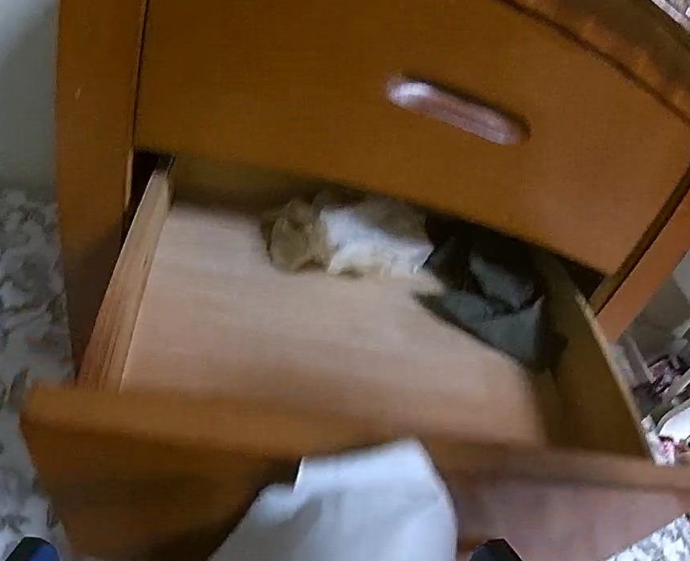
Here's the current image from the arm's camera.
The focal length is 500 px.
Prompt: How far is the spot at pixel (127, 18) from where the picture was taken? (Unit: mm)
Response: The depth is 217mm.

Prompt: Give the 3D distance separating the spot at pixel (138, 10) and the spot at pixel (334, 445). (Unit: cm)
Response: Roughly 23.1cm in a straight line.

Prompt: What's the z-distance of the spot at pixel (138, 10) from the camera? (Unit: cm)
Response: Looks like 21.6cm.

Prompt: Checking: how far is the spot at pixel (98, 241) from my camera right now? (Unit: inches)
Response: It's 11.9in away.

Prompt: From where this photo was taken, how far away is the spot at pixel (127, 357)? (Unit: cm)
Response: 27.0cm or so.

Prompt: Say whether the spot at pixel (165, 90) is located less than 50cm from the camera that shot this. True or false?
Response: True

